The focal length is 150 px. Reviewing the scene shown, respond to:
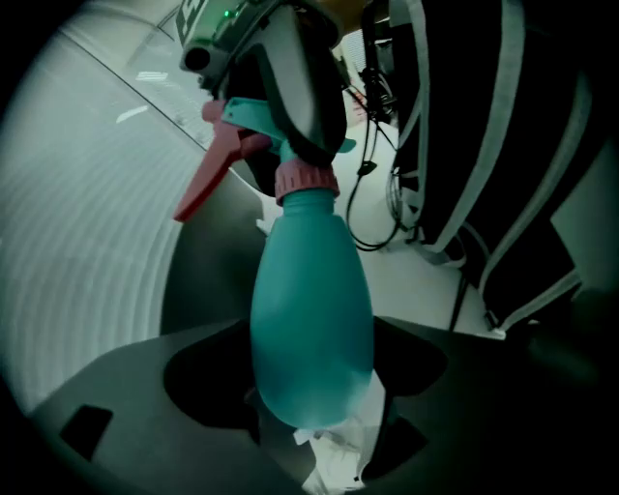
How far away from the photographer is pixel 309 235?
0.204ft

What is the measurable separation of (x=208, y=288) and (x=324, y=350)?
0.728 ft

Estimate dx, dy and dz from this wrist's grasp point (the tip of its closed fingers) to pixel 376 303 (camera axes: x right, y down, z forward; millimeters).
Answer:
(123, 55, 150)

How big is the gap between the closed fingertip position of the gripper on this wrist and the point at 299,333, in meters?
0.057

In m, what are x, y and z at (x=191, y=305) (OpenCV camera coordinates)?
(-0.164, 0.080, 0.162)

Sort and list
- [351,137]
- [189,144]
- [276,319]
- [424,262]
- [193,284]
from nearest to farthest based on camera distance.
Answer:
[276,319] < [193,284] < [424,262] < [189,144] < [351,137]

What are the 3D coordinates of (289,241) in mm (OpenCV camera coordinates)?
(-9, -3, 64)

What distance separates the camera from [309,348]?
0.183 ft

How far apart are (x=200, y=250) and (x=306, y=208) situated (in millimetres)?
240

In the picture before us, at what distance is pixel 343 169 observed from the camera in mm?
440

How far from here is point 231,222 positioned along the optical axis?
327 millimetres

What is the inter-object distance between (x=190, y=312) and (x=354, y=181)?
0.478m

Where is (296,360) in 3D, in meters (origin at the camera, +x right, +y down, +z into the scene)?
(-0.006, 0.050, 0.055)

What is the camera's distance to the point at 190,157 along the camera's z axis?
0.324 meters

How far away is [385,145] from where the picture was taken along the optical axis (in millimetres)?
400

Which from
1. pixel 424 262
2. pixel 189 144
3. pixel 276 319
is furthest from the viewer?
pixel 189 144

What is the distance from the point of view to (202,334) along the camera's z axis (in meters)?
0.048

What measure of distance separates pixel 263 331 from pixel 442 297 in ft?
1.008

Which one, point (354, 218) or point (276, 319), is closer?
point (276, 319)

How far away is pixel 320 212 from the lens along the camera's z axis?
66mm

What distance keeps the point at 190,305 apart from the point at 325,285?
0.209m

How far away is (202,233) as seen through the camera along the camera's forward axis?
9.24 inches

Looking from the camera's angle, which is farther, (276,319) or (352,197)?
(352,197)

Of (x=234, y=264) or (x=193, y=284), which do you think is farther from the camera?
(x=234, y=264)

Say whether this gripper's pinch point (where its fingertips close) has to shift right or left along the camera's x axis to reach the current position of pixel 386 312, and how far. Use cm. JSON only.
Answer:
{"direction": "right", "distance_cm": 13.7}

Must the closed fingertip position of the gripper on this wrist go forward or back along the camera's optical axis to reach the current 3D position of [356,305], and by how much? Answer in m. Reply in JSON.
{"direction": "back", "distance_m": 0.048}
